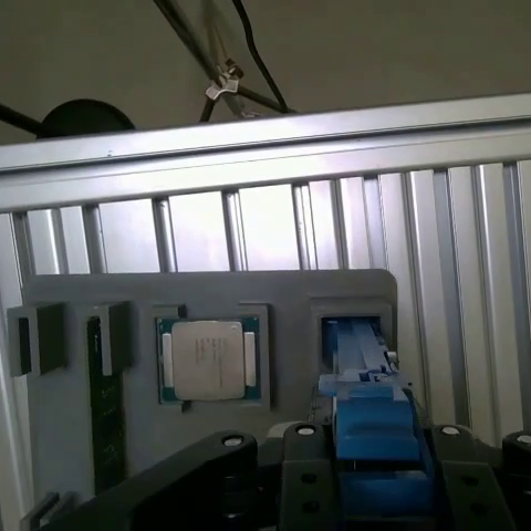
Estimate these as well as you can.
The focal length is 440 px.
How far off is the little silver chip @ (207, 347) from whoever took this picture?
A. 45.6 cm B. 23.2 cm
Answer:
B.
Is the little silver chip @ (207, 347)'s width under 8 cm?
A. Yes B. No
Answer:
A.
